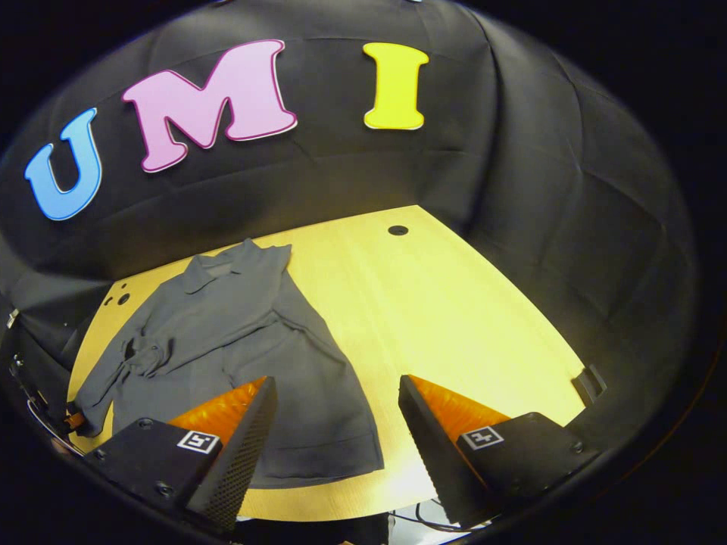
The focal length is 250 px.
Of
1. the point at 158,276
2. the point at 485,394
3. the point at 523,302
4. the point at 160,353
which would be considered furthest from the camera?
the point at 158,276

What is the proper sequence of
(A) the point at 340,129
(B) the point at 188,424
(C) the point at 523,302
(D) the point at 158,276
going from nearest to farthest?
(B) the point at 188,424
(C) the point at 523,302
(A) the point at 340,129
(D) the point at 158,276

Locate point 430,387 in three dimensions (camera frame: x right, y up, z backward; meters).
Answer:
(0.040, -0.073, -0.121)

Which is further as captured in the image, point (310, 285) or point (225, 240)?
point (225, 240)

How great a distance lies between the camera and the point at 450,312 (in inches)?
15.64

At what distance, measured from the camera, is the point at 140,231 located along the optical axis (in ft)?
1.449

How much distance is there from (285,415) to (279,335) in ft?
0.500

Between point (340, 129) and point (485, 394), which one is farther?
point (340, 129)

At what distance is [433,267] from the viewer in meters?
0.498

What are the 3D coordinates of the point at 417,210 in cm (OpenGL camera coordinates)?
(17.1, 21.5, -71.8)

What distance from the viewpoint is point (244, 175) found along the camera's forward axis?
0.467 metres

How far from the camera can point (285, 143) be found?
439 millimetres

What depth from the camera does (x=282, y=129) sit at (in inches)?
16.10

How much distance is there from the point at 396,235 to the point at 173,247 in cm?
64.0

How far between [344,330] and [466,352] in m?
0.200

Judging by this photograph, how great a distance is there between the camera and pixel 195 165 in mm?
386

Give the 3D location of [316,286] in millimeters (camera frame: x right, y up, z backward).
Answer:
(-93, -32, -479)

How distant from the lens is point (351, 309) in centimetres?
42.4

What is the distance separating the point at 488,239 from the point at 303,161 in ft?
1.934

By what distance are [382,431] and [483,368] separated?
0.577ft

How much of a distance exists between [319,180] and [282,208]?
5.19 inches

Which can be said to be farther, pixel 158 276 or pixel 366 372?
pixel 158 276

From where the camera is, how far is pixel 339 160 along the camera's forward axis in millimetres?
525
